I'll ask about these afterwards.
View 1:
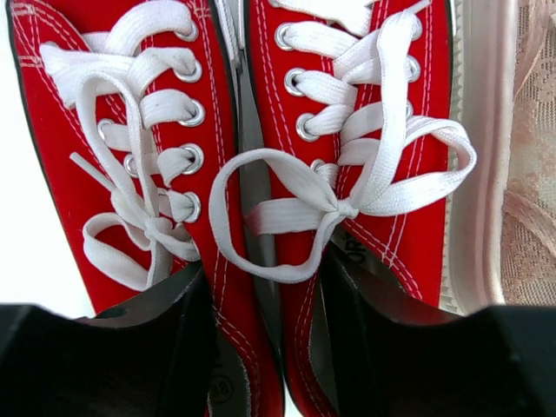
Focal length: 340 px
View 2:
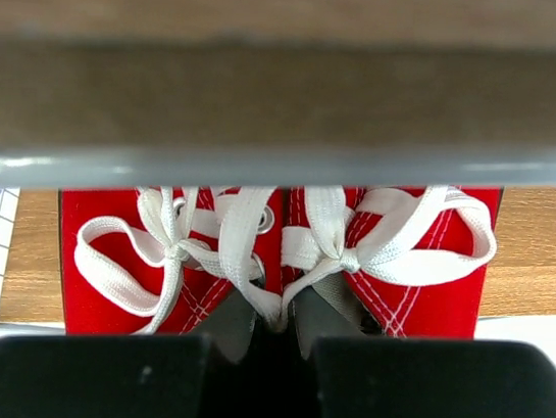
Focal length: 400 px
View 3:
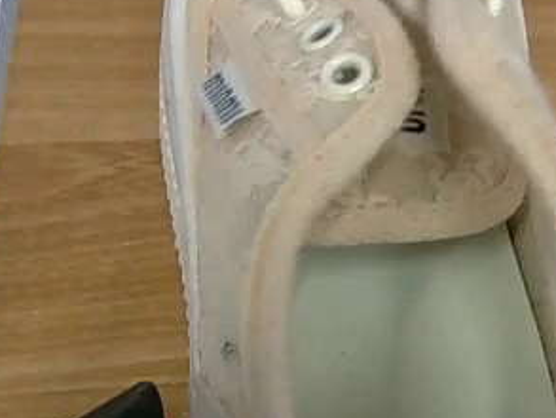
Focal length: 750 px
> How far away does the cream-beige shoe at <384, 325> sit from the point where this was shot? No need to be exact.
~119 mm
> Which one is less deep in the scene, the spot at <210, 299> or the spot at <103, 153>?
The spot at <210, 299>
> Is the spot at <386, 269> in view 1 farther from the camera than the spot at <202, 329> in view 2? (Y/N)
Y
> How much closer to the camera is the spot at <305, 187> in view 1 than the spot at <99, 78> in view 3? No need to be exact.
136 mm
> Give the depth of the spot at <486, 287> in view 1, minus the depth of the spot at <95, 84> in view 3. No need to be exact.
-109 mm
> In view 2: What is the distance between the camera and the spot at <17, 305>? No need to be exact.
~178 mm
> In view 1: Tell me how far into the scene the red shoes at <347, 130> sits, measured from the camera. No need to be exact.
~115 mm
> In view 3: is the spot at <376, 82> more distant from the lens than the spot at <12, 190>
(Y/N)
N
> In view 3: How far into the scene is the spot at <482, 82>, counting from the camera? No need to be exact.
~122 mm
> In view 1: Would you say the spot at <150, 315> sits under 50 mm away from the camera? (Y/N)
N
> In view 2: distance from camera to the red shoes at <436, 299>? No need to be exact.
~118 mm
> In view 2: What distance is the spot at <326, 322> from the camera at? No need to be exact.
~88 mm
